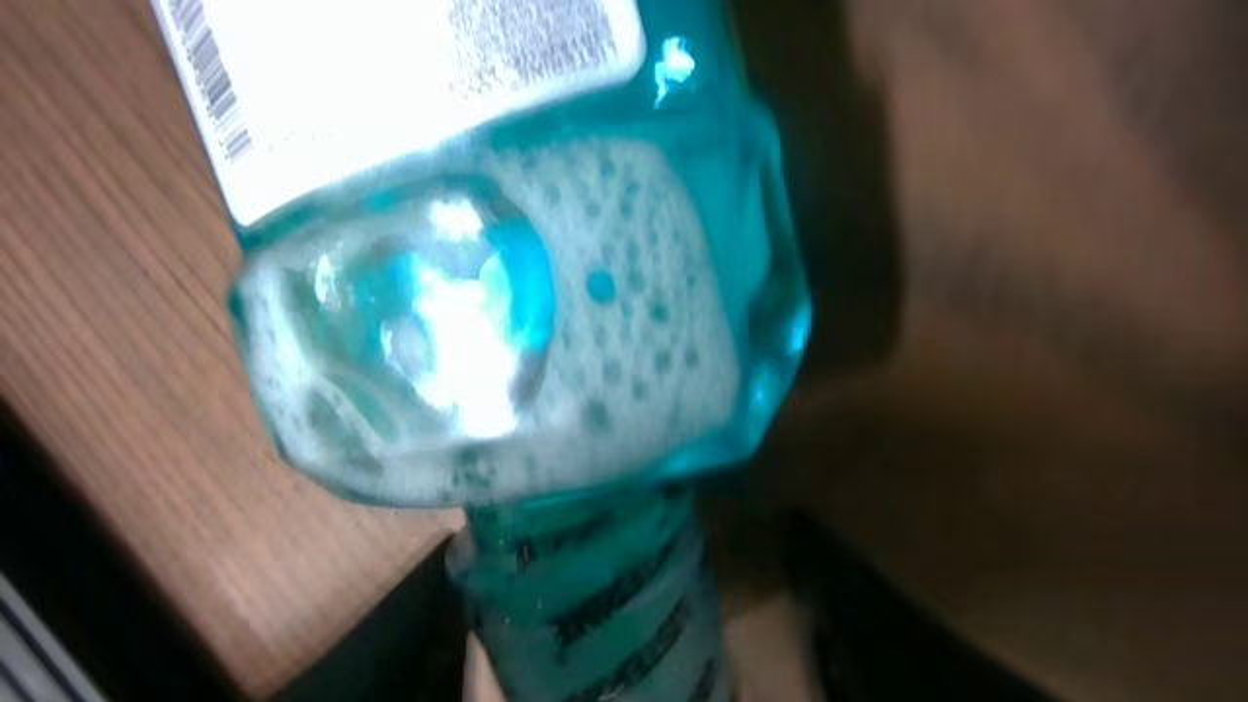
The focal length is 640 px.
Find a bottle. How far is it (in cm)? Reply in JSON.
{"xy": [521, 301], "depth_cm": 5.8}
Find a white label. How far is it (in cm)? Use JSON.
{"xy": [336, 84], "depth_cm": 6.3}
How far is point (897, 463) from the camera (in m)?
0.088
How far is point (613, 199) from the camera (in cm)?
5.8
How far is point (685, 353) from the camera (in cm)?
6.0
